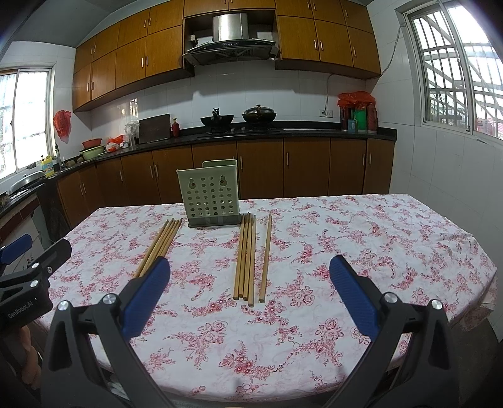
the move from the stick @ (269, 224) to the long pale wooden chopstick @ (149, 251) in camera left/right, up/down, forward/back? Roughly is fine. 26 cm left; 5 cm down; 8 cm back
Is the pale green perforated utensil caddy @ (208, 189) wider than what fits between fingers that open to 6 cm? Answer yes or no. yes
Work out the camera-relative left/right, up/down and forward/back move that takes the stick @ (269, 224) to the spot where the pale green perforated utensil caddy @ (208, 189) is. Roughly is fine. 14 cm left; 8 cm up; 3 cm back
